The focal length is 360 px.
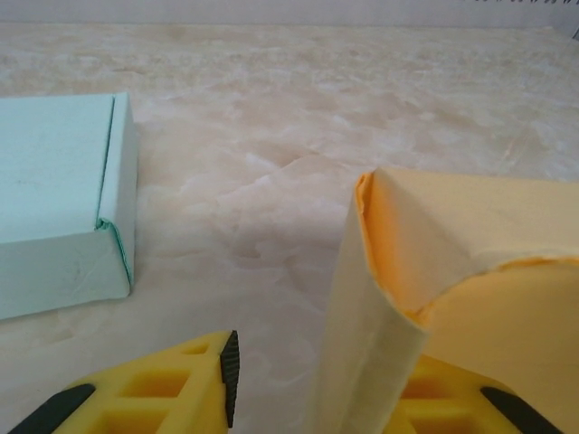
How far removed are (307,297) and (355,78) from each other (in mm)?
248

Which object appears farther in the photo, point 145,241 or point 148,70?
point 148,70

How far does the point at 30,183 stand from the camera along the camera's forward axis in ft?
0.455

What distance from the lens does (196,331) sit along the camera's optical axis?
148 millimetres

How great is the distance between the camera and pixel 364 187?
8.6 cm

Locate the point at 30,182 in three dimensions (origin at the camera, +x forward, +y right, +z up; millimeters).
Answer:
(139, -100, 15)

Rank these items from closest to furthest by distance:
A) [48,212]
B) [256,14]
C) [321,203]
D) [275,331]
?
1. [48,212]
2. [275,331]
3. [321,203]
4. [256,14]

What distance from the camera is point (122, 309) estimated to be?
151mm

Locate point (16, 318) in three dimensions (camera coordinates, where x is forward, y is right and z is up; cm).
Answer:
(14.3, -10.9, -4.0)

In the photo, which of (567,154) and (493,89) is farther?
(493,89)

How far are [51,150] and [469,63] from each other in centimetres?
41.8

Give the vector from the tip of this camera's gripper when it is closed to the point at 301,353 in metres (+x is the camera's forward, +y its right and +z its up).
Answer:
(0.052, 0.007, -0.021)

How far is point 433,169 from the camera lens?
245 millimetres

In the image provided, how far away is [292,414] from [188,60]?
0.307m

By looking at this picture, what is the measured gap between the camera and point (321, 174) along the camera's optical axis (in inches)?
9.00

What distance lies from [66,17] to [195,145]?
251mm

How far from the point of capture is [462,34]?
463mm

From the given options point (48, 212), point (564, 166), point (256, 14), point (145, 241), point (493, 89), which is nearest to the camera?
point (48, 212)

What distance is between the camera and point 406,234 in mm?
63

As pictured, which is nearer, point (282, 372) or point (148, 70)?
point (282, 372)

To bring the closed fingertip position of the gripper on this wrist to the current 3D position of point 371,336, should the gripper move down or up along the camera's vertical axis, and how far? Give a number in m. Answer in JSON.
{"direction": "up", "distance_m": 0.016}

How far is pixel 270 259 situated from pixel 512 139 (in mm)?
237

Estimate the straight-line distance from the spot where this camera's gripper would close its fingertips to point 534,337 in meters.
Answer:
0.068

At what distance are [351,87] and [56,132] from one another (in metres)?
0.242

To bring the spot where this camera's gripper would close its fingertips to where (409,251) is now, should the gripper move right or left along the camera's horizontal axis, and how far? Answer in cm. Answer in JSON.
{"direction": "right", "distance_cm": 2.0}

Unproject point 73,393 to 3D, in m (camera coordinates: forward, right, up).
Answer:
(0.060, -0.036, -0.030)

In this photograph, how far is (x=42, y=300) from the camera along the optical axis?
0.462 ft
